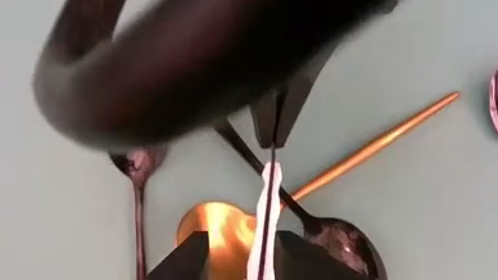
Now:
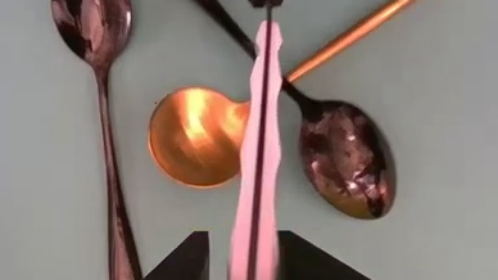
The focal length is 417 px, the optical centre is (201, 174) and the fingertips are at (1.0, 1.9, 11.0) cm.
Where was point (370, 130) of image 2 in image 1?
[363, 244]
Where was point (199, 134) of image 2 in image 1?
[217, 240]
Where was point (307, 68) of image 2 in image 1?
[308, 190]
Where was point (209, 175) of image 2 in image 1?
[224, 276]
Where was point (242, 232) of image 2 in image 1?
out of view
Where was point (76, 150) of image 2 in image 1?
[112, 247]
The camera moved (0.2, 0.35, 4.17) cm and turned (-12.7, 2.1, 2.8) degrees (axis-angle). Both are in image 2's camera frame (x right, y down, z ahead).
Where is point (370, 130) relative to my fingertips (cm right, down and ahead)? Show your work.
In image 1: (363, 244)
Lens distortion: small
Without the rotation = (363, 244) rotated by (12.7, -2.1, -2.8) degrees = (345, 143)
Shift in x = 345 - 370 = -25 px
Pixels from centre = 345 - 201 = 144 px
Depth = (focal length * move right - pixels from centre * move ahead) / shift = (417 * 0.2 - 144 * 4.17) / (-25) = (83.4 - 600.48) / (-25) = -517.08 / (-25) = 20.7 cm
Right of the camera = (x - centre x) * depth / focal length = (370 - 201) * 20.7 / 417 = 8.4 cm
Down from the camera = (y - centre y) * depth / focal length = (130 - 174) * 20.7 / 417 = -2.2 cm
From the fingertips = (right, down, depth) - fingertips = (8.4, -2.2, 20.7) - (1.0, 1.9, 11.0) = (7.4, -4.1, 9.7) cm
Would closing now pinch that exact spot? no
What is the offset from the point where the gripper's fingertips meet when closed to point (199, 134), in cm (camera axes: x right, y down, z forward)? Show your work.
In image 1: (217, 240)
Lens distortion: small
Without the rotation = (217, 240) rotated by (12.7, -2.1, -2.8) degrees = (202, 147)
Shift in y = 147 - 134 = 13 px
Pixels from centre = 147 - 174 = -27 px
Depth = (focal length * move down - pixels from centre * move ahead) / shift = (417 * 0.35 - (-27) * 4.17) / 13 = (145.95 - (-112.59)) / 13 = 258.54 / 13 = 19.9 cm
Right of the camera = (x - centre x) * depth / focal length = (199 - 201) * 19.9 / 417 = -0.1 cm
Down from the camera = (y - centre y) * depth / focal length = (134 - 174) * 19.9 / 417 = -1.9 cm
From the fingertips = (right, down, depth) - fingertips = (-0.1, -1.9, 19.9) - (1.0, 1.9, 11.0) = (-1.1, -3.8, 8.9) cm
Would closing now pinch that exact spot? no
